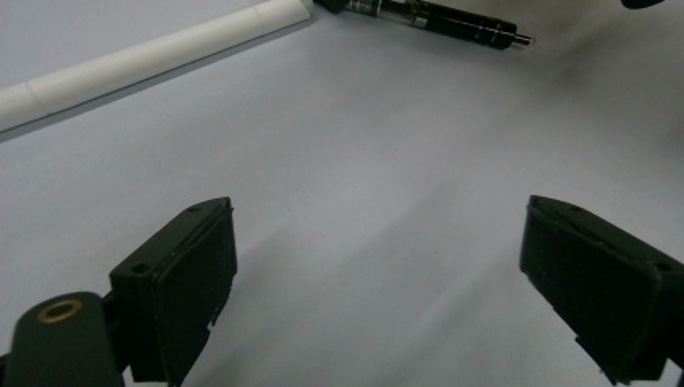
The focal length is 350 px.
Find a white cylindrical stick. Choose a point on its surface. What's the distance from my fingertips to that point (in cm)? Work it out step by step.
Where the fingertips would meet: pixel (372, 216), depth: about 11.4 cm
White cylindrical stick: pixel (31, 100), depth: about 12.6 cm
Forward = object depth - fingertip depth = 12.6 - 11.4 = 1.2 cm
Right of the fingertips: about -12.2 cm
Down from the fingertips: about -4.1 cm
Distance = sqrt(forward^2 + right^2 + down^2) = sqrt(1.2^2 + (-12.2)^2 + (-4.1)^2) = 12.9 cm
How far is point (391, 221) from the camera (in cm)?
12.9
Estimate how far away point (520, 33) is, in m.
0.18
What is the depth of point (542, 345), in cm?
11.4
